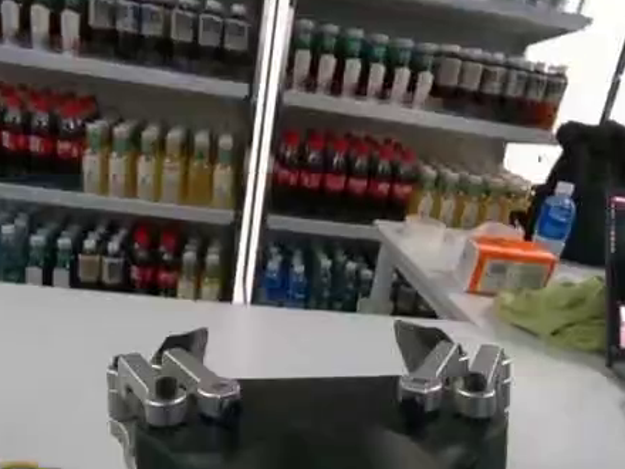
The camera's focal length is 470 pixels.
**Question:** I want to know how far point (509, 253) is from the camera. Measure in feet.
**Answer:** about 2.8 feet

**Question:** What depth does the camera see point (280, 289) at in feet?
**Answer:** about 4.7 feet

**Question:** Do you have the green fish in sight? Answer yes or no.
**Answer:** no

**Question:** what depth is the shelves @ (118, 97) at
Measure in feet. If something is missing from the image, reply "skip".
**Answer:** about 5.1 feet

